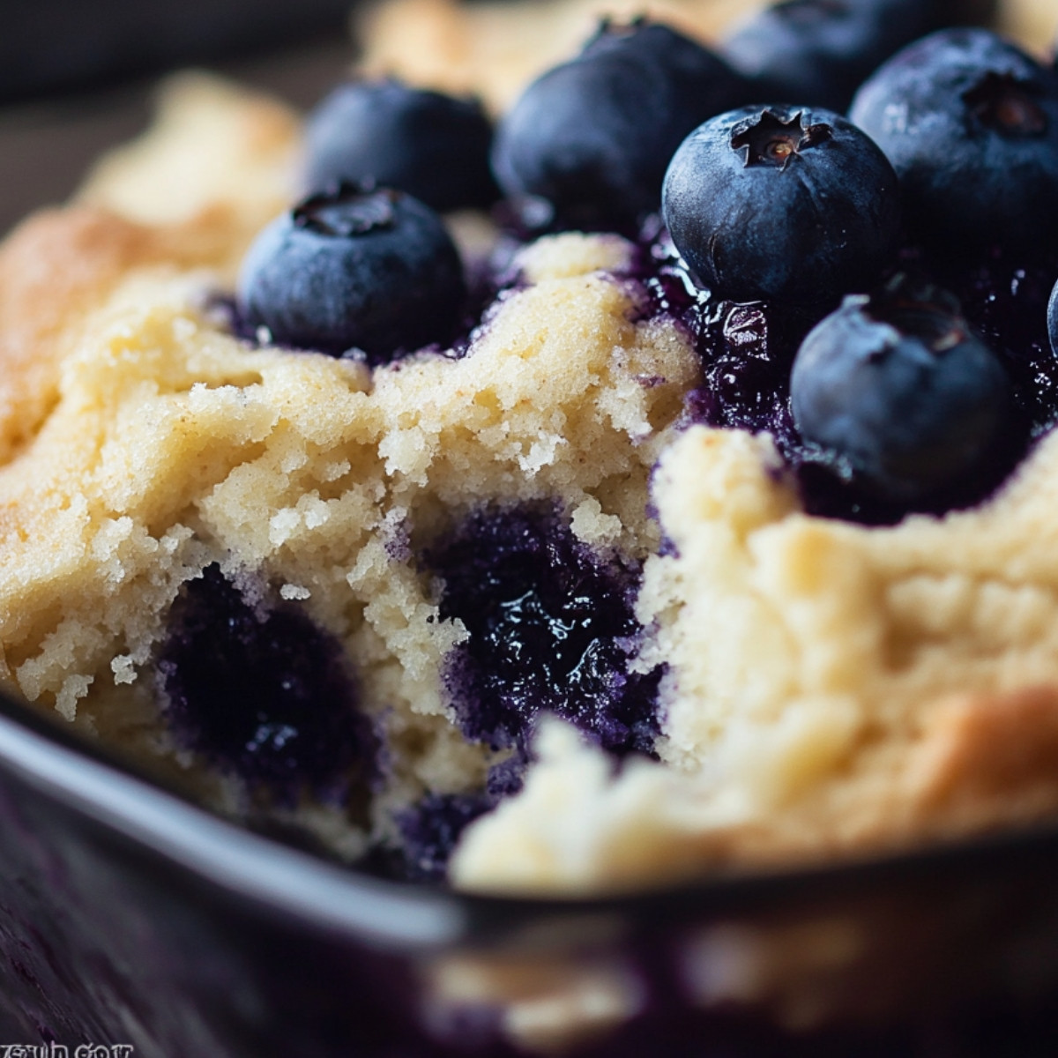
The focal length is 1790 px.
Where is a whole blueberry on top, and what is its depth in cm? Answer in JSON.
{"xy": [610, 123], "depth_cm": 11.0}
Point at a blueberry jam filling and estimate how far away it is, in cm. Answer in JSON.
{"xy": [541, 637], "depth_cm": 10.3}
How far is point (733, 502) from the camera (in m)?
0.09
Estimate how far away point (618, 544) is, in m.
0.10
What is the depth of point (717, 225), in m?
0.10
